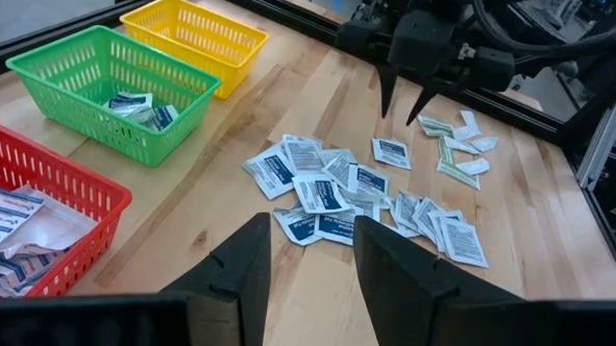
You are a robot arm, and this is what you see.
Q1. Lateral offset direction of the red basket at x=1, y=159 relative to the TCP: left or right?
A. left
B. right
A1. A

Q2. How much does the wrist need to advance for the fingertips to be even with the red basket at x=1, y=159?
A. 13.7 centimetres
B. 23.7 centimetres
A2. A

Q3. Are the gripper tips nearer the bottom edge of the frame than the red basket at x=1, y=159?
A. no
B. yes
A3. B

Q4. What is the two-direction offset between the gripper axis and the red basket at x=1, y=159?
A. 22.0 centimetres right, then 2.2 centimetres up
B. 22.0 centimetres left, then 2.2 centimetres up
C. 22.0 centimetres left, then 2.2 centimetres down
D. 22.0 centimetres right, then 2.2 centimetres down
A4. C

